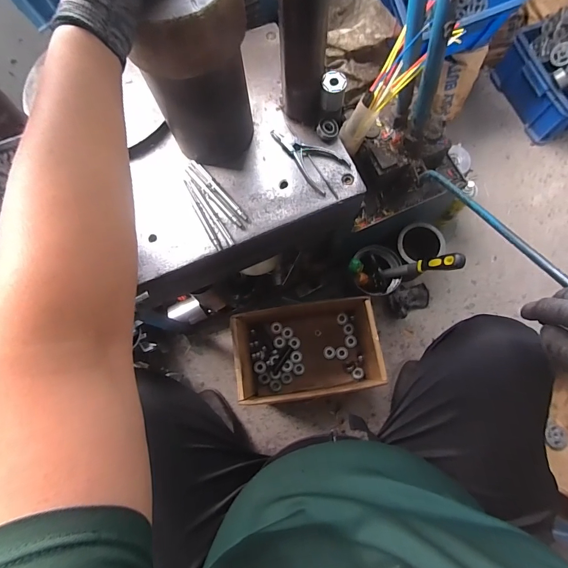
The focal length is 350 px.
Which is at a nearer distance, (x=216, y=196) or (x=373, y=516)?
(x=373, y=516)

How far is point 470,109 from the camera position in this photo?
107.0 centimetres

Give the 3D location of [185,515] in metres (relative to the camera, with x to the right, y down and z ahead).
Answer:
(-0.125, 0.295, 0.442)

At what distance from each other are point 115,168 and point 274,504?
373 millimetres

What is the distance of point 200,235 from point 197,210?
0.040 m

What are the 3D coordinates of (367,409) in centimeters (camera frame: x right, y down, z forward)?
(21.6, 32.5, 89.6)

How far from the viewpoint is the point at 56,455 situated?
0.192 metres

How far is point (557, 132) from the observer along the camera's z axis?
1.028 m

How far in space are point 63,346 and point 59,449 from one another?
58 mm

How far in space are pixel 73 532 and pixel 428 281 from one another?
3.080 feet

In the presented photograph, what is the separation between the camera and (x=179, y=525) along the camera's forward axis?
16.97 inches

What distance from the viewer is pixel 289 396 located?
28.58 inches

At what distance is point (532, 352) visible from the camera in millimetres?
435

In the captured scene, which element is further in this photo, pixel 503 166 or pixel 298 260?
pixel 503 166

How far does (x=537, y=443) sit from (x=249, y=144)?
0.608m

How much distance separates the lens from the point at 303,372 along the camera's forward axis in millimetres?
889

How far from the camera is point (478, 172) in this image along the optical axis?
1034 mm

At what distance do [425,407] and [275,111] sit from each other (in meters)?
0.534

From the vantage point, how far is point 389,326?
0.932m

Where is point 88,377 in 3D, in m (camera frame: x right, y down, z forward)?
(-0.124, 0.059, 0.220)

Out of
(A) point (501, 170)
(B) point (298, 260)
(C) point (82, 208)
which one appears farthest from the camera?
(A) point (501, 170)

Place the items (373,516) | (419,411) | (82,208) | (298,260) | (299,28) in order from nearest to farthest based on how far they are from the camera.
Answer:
(82,208)
(373,516)
(299,28)
(419,411)
(298,260)

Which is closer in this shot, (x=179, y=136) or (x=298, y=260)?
(x=179, y=136)
